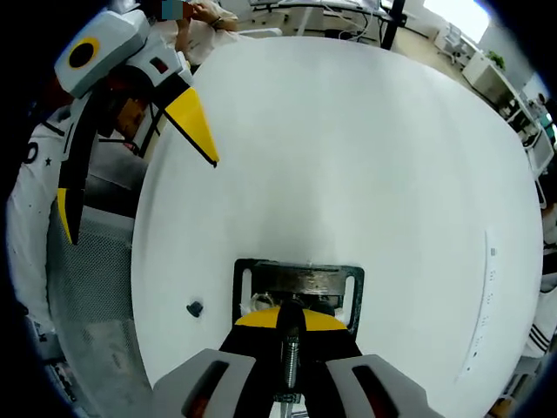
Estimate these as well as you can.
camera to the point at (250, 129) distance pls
22.5 centimetres
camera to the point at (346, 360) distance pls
5.3 centimetres
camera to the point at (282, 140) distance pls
21.8 centimetres
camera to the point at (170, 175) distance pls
22.1 centimetres
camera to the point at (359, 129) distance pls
21.6 centimetres
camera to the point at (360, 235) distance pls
19.2 centimetres
